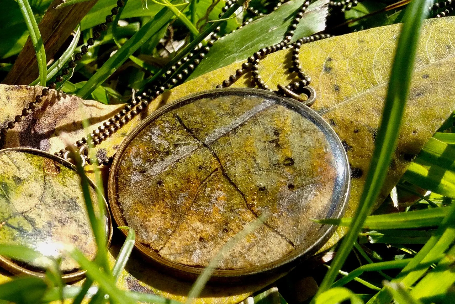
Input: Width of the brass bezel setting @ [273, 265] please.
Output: Just about 3 cm.
